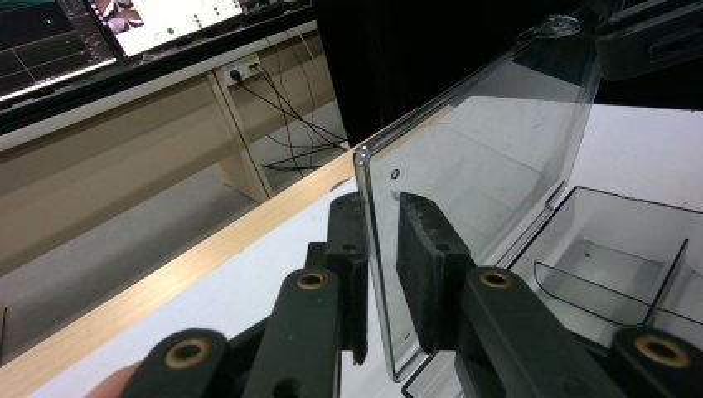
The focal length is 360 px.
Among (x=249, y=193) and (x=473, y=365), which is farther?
(x=249, y=193)

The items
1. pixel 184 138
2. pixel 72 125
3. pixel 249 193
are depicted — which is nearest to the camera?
pixel 72 125

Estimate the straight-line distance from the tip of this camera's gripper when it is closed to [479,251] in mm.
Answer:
104

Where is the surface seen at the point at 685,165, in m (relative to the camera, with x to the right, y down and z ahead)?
(0.280, -0.029, 0.299)

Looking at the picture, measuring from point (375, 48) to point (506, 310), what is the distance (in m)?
1.31

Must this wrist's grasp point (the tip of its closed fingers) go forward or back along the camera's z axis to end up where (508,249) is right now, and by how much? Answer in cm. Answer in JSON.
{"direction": "forward", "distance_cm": 9.7}

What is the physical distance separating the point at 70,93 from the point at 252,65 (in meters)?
0.66

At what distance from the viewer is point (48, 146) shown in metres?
1.17

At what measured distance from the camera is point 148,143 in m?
1.37

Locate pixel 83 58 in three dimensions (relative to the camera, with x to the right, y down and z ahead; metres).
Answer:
(-1.096, -0.576, 1.462)

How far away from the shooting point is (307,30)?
1.59 m

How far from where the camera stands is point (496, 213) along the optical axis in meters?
0.19

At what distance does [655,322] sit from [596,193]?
82 mm

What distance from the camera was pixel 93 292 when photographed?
1555 millimetres

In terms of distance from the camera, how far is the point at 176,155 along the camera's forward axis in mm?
1454

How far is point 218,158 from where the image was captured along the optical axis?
157.5 centimetres

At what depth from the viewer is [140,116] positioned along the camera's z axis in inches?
51.99

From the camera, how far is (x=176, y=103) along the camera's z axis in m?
1.39

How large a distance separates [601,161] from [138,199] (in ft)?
5.01

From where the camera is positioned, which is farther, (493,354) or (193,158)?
(193,158)

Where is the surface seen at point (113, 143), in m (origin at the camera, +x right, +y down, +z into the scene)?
(-0.860, -0.203, 1.293)

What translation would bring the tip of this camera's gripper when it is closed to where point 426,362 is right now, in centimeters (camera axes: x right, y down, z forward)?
(2.5, 6.8, 5.2)

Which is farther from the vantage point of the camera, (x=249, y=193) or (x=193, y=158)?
(x=249, y=193)

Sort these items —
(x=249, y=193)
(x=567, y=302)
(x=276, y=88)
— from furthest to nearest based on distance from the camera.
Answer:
(x=249, y=193)
(x=276, y=88)
(x=567, y=302)

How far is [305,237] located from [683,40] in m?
0.29

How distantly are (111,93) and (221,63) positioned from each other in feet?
1.38

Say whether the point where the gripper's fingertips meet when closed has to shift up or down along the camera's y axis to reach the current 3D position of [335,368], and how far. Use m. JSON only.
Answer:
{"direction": "down", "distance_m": 0.017}
